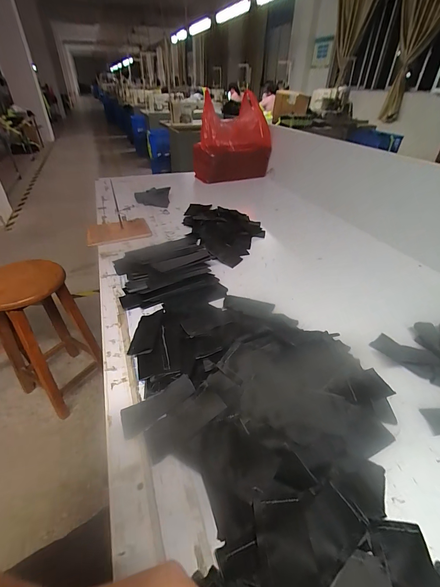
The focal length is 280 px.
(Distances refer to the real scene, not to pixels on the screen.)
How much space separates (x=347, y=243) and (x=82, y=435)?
1279 mm

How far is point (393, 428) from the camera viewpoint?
40.8cm

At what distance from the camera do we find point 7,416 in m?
1.256

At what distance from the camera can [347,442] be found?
376 mm

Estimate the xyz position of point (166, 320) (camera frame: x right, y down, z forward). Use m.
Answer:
(-0.110, 0.056, 0.576)

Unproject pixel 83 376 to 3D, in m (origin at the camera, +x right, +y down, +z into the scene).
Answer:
(-0.623, 0.378, 1.282)

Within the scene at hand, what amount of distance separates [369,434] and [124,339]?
437 millimetres

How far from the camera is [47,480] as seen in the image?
1064 millimetres

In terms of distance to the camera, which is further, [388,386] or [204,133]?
[204,133]

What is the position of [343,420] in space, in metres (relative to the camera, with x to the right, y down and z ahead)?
(0.171, 0.177, 0.392)

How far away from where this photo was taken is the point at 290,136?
1.358m

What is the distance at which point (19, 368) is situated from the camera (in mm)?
1233

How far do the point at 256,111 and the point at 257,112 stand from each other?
1.9cm

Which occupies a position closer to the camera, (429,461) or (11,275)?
(429,461)

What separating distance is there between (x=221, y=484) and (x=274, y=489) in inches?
2.48

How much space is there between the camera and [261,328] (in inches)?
20.76

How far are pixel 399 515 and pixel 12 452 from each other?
4.569 ft

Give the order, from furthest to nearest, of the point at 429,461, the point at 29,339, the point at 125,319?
1. the point at 29,339
2. the point at 125,319
3. the point at 429,461

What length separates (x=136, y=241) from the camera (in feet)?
2.959

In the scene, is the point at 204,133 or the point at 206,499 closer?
the point at 206,499

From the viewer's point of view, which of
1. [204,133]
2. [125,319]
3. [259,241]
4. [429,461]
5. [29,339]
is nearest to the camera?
[429,461]

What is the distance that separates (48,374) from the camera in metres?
1.118

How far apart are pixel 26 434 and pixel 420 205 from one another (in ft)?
5.633
